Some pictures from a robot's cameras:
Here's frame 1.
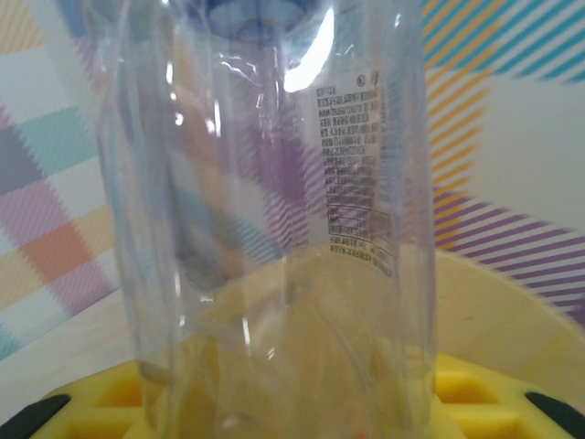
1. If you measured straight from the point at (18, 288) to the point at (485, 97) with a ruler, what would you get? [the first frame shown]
approximately 716 mm
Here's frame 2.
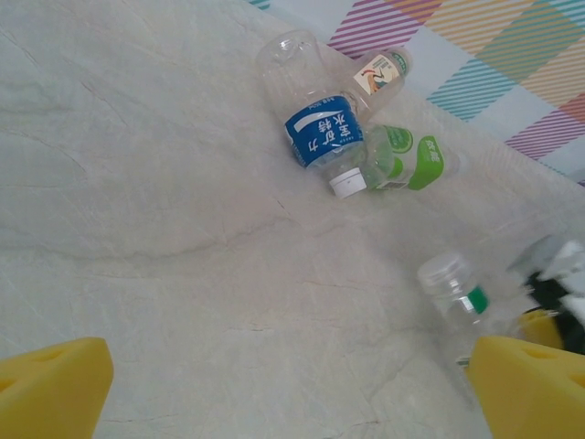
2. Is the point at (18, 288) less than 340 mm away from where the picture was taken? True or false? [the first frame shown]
false
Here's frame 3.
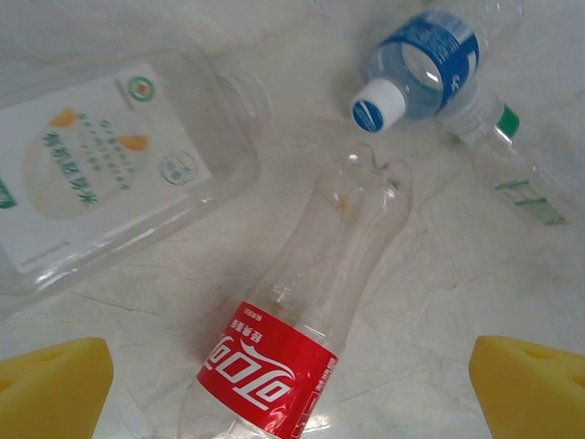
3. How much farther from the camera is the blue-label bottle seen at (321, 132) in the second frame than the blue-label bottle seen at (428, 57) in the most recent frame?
98 mm
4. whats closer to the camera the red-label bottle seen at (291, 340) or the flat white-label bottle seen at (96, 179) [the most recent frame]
the flat white-label bottle
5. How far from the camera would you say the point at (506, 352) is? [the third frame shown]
approximately 79 mm
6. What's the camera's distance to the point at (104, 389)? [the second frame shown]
approximately 91 mm
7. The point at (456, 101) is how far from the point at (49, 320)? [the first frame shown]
approximately 738 mm
